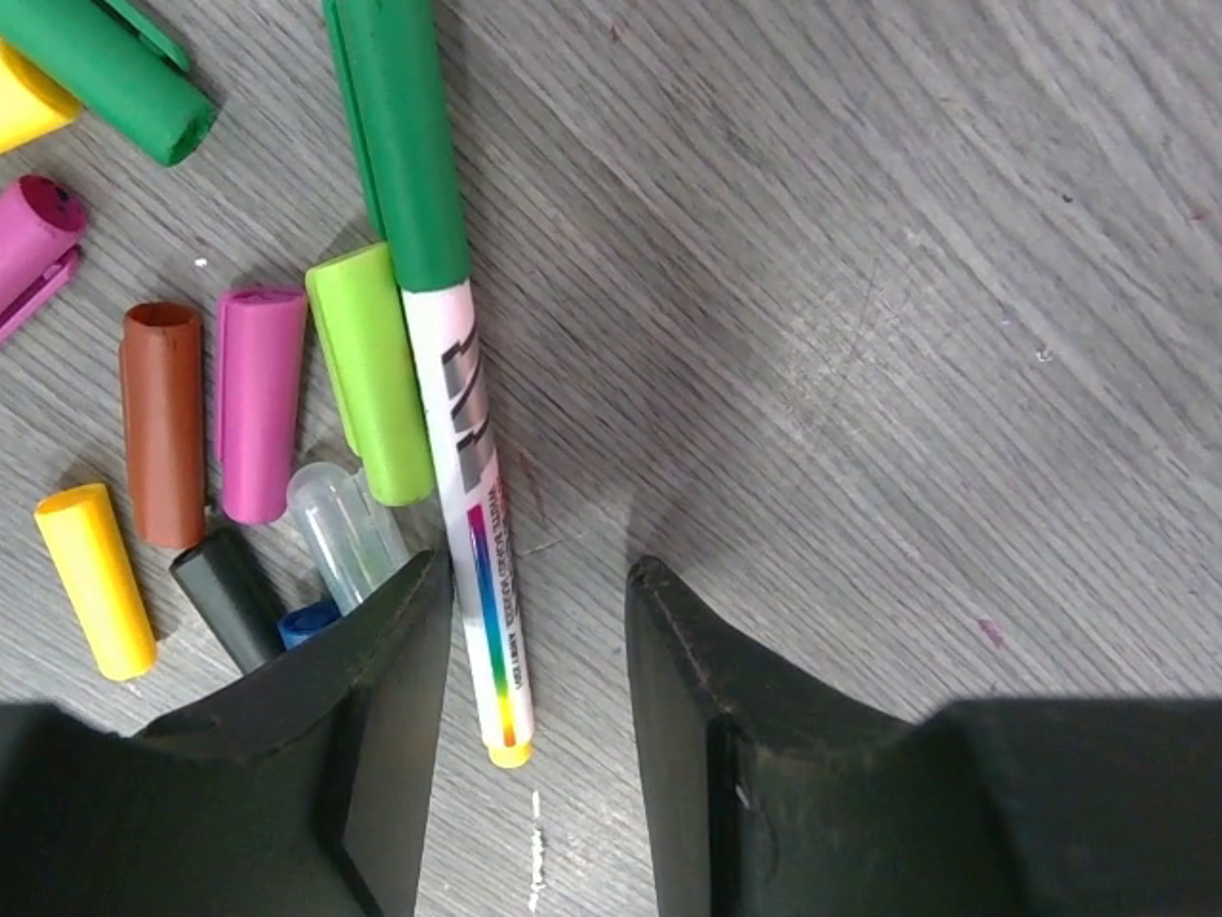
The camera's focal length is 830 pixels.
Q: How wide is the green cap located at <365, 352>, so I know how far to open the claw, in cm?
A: 1.3 cm
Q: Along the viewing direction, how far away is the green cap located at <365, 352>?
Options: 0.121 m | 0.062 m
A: 0.121 m
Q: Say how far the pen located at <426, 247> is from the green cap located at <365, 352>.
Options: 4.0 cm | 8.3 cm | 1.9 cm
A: 1.9 cm
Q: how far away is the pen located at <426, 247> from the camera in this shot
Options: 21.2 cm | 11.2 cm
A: 11.2 cm
